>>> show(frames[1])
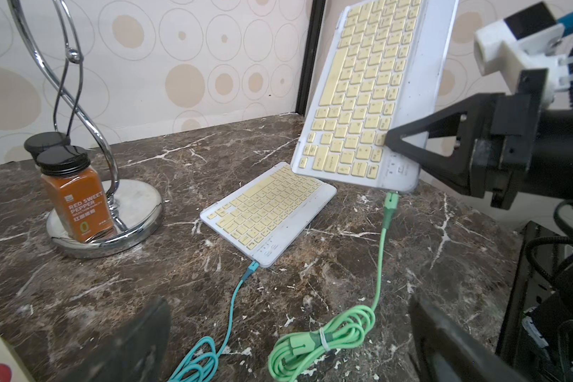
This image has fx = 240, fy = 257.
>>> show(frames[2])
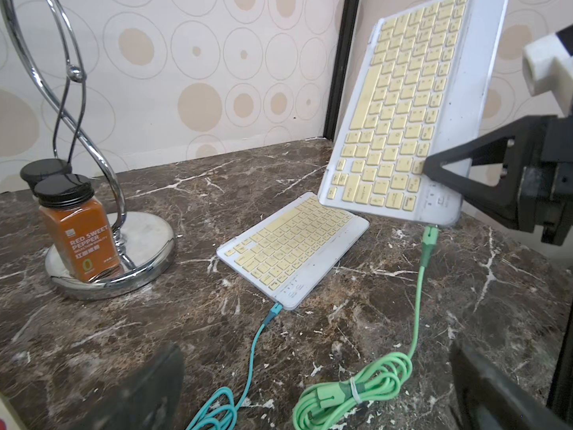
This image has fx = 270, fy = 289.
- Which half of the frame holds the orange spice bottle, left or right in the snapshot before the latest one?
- Left.
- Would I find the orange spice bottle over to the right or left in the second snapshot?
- Left.
